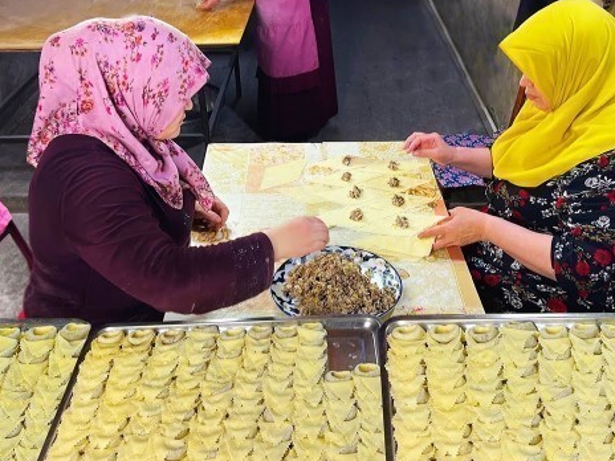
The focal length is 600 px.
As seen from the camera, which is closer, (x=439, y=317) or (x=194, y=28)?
(x=439, y=317)

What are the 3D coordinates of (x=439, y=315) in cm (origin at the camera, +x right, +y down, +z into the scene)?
(33, 21, 146)

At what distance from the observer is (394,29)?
6.53m

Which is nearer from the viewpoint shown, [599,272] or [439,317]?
[439,317]

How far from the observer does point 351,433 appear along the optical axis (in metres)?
1.24

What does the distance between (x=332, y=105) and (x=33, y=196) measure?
3.30 m

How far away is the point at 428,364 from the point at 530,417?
0.24m

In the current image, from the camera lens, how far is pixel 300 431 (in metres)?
1.26

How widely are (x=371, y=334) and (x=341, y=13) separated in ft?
20.2

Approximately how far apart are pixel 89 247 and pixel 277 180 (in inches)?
38.0

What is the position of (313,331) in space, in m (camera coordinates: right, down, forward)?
(0.01, 0.25, 1.44)

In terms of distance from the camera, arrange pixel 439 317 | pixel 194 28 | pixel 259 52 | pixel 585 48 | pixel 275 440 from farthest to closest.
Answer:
1. pixel 259 52
2. pixel 194 28
3. pixel 585 48
4. pixel 439 317
5. pixel 275 440

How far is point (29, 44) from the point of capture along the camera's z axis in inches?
128

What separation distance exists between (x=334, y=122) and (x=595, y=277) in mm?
3266

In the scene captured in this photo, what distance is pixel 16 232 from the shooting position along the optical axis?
272 cm

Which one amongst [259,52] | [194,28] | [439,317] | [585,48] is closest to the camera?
[439,317]

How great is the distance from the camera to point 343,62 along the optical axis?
5775 millimetres

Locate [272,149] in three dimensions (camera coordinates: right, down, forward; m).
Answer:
(-0.14, -0.33, 2.41)

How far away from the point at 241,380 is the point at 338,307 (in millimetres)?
366

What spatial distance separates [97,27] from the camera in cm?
149

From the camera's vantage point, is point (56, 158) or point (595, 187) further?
point (595, 187)

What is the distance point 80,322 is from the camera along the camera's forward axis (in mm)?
1483

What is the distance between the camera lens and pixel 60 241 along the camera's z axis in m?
1.52
